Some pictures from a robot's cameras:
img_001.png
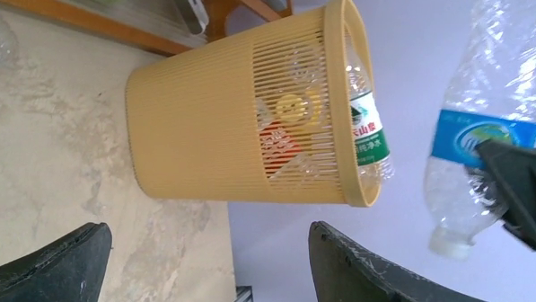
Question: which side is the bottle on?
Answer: right

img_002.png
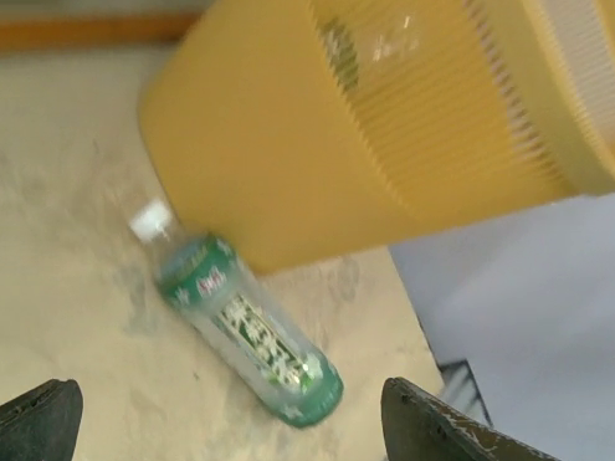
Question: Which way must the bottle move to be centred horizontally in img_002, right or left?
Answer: right

